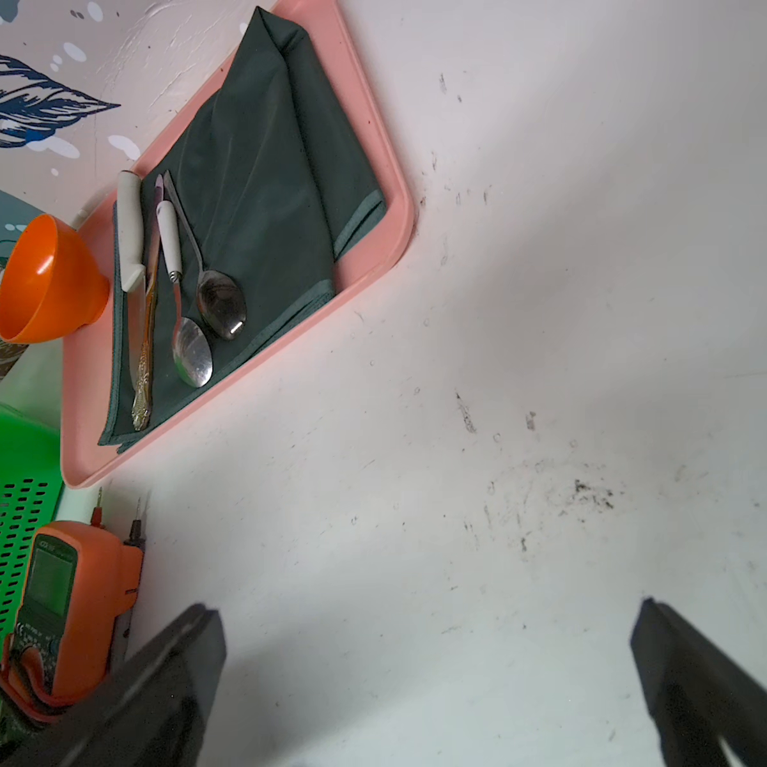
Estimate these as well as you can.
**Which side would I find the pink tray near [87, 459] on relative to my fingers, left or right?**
left

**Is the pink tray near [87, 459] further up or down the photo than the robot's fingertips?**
up

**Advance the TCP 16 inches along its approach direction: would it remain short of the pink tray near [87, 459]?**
no

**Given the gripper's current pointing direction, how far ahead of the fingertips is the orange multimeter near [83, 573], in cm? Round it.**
~13 centimeters

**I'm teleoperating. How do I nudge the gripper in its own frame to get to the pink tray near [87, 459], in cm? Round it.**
30 centimeters left, 14 centimeters down, 25 centimeters forward

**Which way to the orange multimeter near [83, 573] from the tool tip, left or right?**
left

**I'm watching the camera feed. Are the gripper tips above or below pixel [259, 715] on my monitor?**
above

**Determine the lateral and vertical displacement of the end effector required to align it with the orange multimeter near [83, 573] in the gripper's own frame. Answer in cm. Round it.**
22 centimeters left, 14 centimeters down

